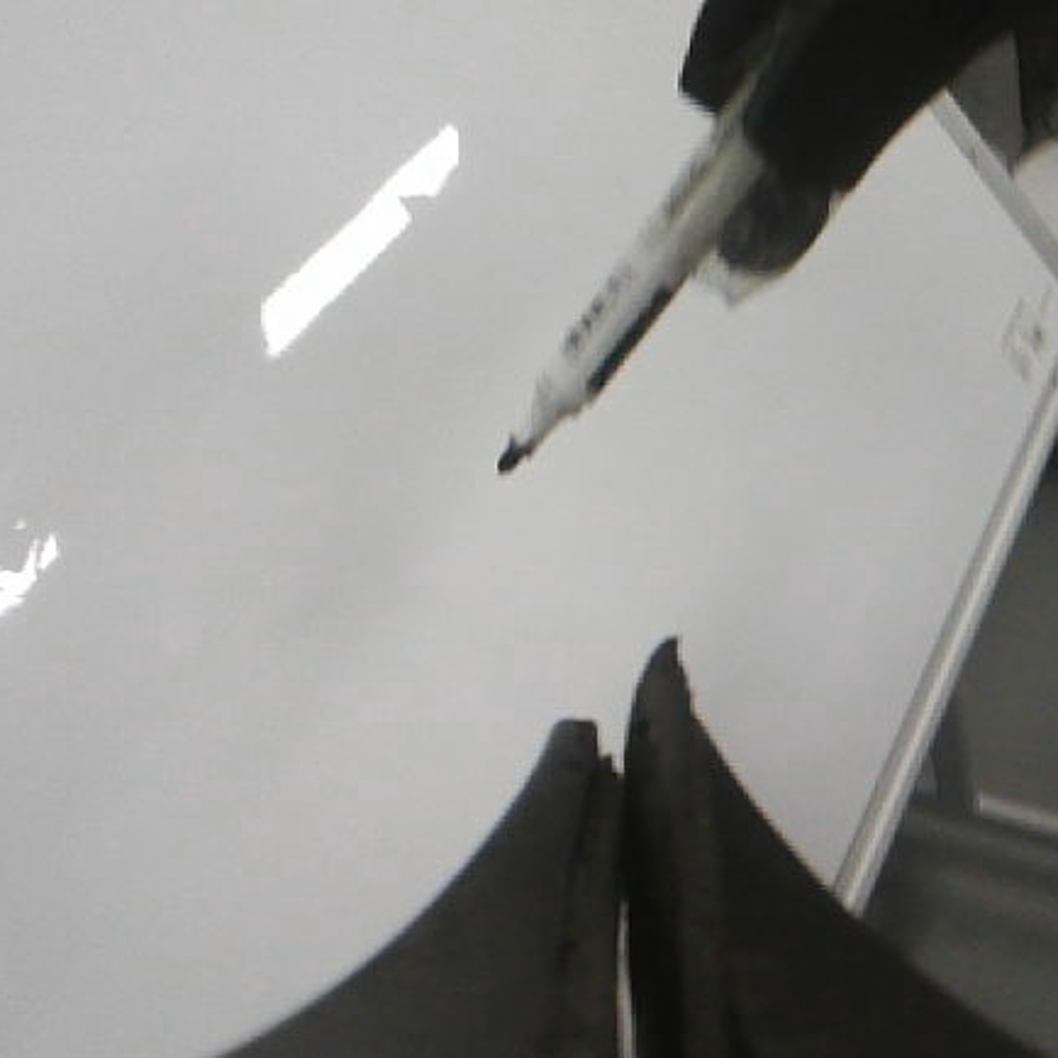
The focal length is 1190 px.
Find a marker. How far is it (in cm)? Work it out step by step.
Pixel: (725, 169)
Edge pixels: (612, 269), (666, 307)
Size in the image = √((666 − 612)² + (307 − 269)²) = 66 px
Real size ≈ 1.4 cm
Depth = focal length × real size / size in the image = 1190 × 1.4 / 66 = 25.2 cm
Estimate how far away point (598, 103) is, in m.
0.505
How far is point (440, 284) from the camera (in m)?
0.439
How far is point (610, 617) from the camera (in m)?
0.437
